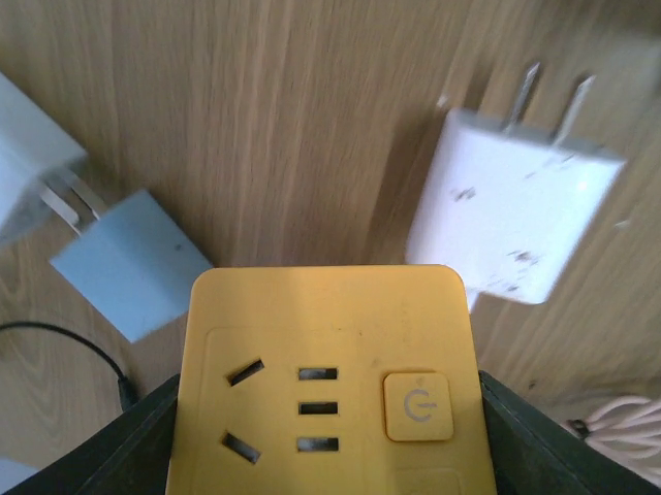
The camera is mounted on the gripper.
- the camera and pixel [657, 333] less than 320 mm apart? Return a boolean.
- True
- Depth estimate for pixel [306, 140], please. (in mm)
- 130 mm
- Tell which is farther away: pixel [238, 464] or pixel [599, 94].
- Pixel [599, 94]
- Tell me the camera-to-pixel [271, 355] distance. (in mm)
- 82 mm
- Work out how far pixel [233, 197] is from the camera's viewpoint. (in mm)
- 146 mm
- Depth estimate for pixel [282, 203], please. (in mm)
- 143 mm
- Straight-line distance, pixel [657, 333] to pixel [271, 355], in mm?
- 138 mm
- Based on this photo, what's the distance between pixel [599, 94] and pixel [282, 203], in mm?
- 99 mm
